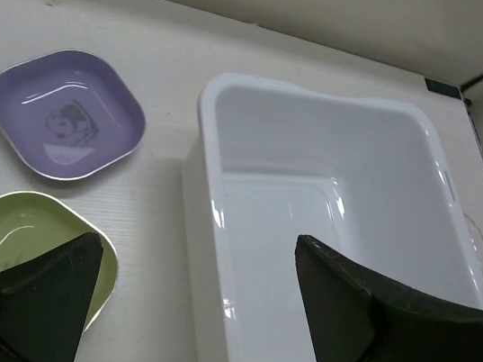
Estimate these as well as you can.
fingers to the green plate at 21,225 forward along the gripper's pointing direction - 12.3 cm
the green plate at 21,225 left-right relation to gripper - left
